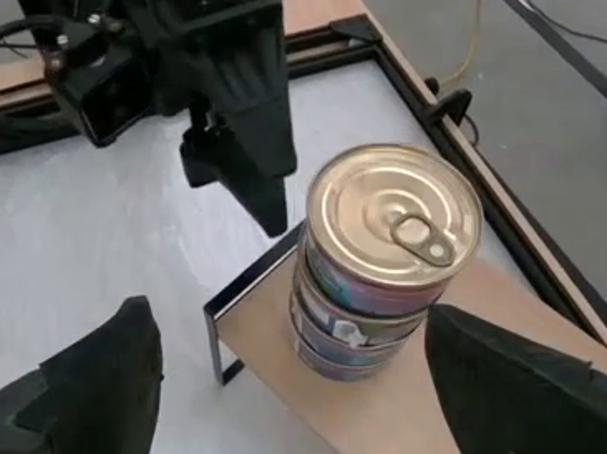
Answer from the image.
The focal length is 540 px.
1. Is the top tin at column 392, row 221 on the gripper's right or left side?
right
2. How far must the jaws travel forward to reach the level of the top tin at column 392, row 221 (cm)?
13.7
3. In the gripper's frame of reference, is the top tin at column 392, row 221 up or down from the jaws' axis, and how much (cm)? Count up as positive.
-2.7
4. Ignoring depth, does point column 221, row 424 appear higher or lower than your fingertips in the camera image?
lower
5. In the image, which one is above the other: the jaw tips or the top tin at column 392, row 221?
the top tin at column 392, row 221
